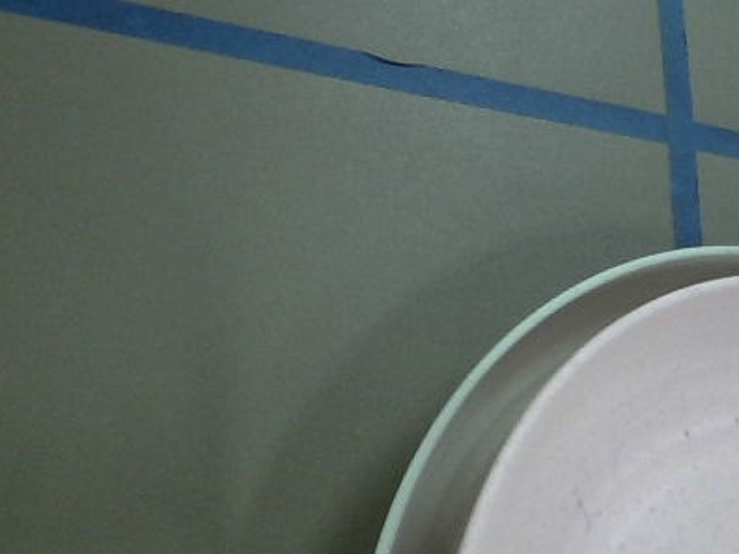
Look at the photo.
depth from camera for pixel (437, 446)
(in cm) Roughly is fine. Around 20 cm
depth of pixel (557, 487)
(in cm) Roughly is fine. Around 20 cm
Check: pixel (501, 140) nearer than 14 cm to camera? Nope
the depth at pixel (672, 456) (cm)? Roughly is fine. Around 21 cm
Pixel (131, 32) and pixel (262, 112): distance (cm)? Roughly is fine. Around 4 cm
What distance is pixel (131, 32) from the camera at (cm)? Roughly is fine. Around 22 cm
